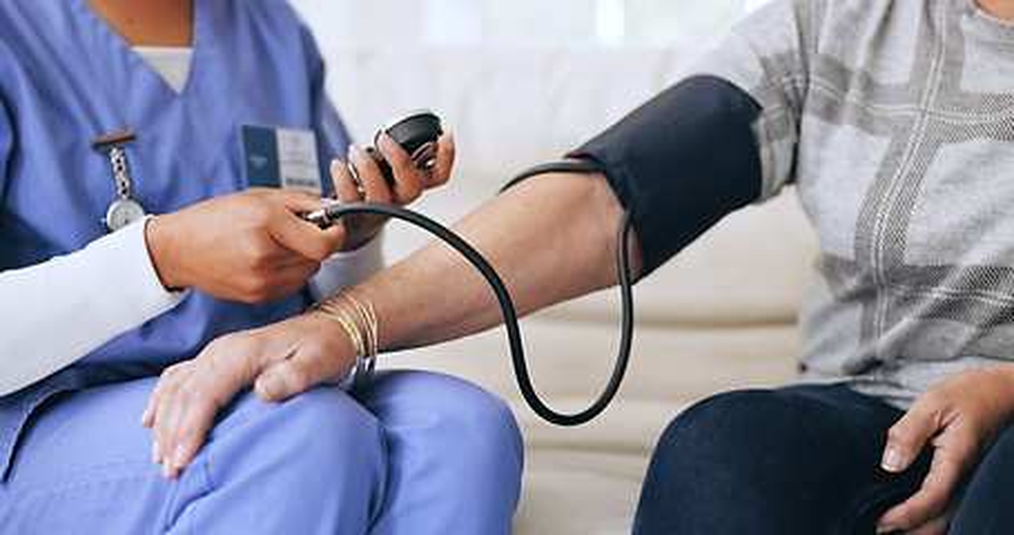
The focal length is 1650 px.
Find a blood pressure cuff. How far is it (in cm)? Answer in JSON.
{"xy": [680, 163], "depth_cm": 129.5}
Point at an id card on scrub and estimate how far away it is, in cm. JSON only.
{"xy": [281, 159], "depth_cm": 132.7}
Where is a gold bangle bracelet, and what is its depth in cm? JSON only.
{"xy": [355, 333], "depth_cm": 119.0}
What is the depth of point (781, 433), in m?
1.145
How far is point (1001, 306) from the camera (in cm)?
121.9
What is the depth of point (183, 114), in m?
1.270
